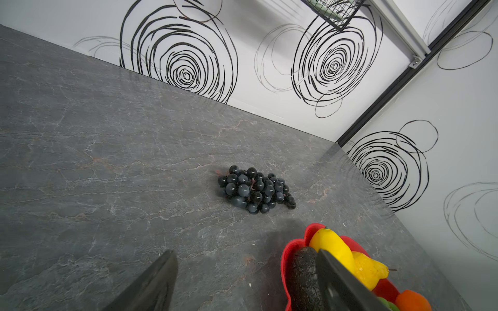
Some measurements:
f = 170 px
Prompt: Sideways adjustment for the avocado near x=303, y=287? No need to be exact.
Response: Around 70 mm to the right.

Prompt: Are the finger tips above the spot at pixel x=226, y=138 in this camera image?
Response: No.

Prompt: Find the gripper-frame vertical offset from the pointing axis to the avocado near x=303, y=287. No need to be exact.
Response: Go 146 mm down.

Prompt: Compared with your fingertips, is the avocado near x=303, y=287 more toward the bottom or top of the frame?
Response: The avocado near x=303, y=287 is closer to the bottom edge than the fingertips.

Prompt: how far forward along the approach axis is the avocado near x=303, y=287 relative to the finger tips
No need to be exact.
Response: I'd say 62 mm.

